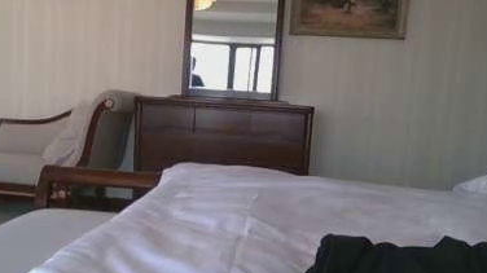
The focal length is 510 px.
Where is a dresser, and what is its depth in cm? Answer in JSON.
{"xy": [226, 131], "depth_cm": 323.2}
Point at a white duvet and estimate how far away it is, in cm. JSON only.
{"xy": [211, 254], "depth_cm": 75.1}
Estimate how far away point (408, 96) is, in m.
3.543
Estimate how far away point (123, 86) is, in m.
3.746
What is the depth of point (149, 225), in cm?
96.5
